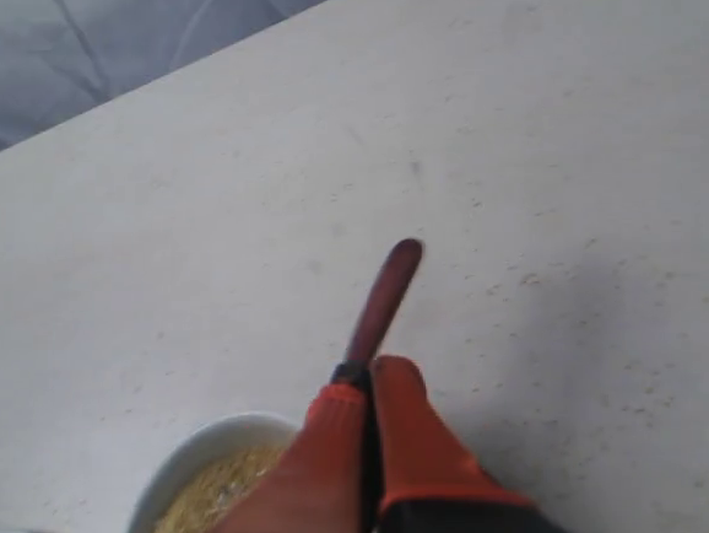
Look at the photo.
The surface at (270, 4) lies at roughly 23.0 in from the camera.
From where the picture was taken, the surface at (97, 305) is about 17.1 in away.
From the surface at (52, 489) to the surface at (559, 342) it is 12.4 in.
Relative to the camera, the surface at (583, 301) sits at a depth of 10.6 in.
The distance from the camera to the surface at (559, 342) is 10.5 in.
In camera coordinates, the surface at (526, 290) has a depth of 11.2 in.
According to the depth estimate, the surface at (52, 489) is 15.0 in from the camera.
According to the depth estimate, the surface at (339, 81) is 16.0 in from the camera.
